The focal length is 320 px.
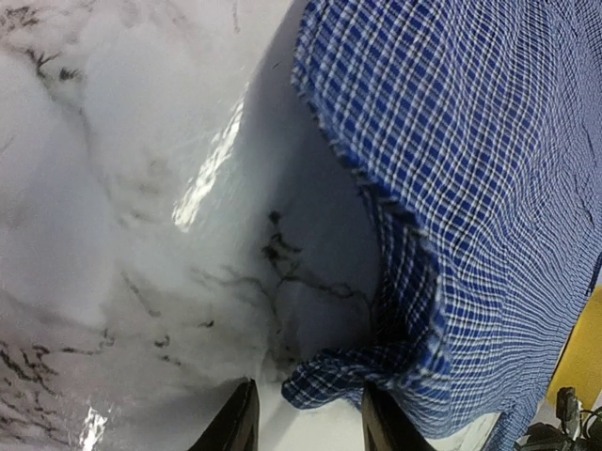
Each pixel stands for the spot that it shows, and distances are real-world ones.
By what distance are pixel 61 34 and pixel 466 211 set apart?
14.3cm

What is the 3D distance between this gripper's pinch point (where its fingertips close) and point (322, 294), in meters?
0.034

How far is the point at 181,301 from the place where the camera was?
77 millimetres

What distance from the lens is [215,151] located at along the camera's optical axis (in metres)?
0.075

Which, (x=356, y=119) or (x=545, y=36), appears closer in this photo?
(x=356, y=119)

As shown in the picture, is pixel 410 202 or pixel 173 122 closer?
pixel 173 122

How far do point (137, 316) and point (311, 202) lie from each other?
0.058 metres

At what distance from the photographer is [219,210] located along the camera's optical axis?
0.257 ft

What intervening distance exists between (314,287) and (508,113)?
118 millimetres

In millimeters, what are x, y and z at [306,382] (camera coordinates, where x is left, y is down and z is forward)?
(0, 49, 96)

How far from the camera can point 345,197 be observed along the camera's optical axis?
9.8cm

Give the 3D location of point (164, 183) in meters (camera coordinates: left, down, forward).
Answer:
(0.034, -0.011, 0.070)

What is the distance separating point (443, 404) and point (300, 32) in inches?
5.11

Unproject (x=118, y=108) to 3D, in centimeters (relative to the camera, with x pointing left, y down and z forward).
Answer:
(4.3, -2.8, 6.0)

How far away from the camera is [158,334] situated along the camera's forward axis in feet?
0.248

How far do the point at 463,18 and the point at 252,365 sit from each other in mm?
156

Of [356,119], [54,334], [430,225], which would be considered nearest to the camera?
[54,334]

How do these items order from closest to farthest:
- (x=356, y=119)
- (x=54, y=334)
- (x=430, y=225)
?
(x=54, y=334) → (x=356, y=119) → (x=430, y=225)

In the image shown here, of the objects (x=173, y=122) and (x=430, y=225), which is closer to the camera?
(x=173, y=122)

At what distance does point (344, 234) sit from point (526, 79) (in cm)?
12.6

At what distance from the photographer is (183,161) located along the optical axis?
0.071 meters

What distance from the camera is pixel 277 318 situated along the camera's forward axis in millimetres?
94

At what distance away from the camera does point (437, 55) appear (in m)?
0.096

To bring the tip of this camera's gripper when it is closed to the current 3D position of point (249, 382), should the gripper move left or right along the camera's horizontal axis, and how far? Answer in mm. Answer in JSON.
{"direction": "left", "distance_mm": 18}

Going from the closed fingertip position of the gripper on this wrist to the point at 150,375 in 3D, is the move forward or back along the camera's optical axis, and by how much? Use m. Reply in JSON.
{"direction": "back", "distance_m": 0.017}

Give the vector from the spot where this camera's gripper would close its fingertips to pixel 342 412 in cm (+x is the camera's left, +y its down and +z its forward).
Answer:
(-1.4, 2.5, 2.8)

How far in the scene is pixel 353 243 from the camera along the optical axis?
0.338 ft
